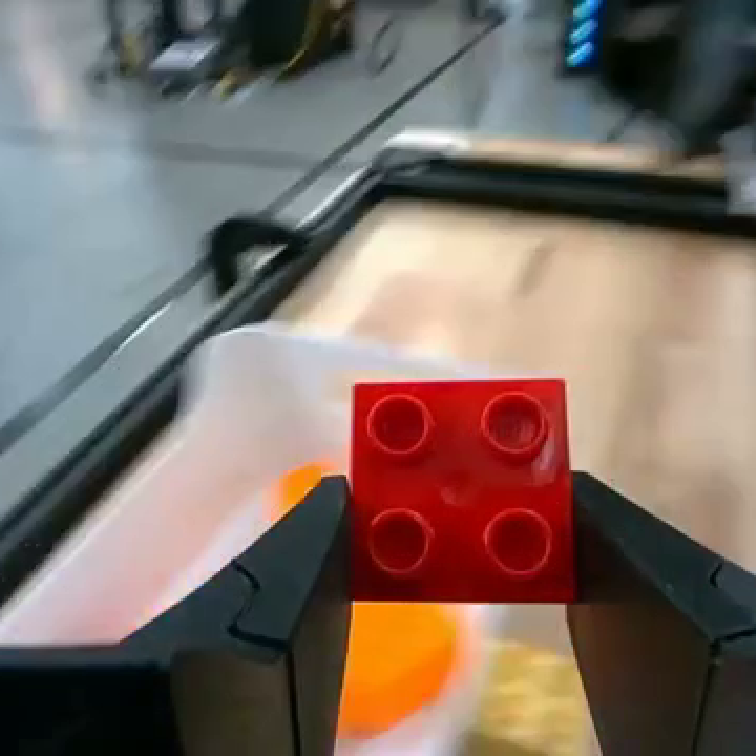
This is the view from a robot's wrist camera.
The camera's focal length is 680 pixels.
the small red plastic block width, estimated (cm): 3.0
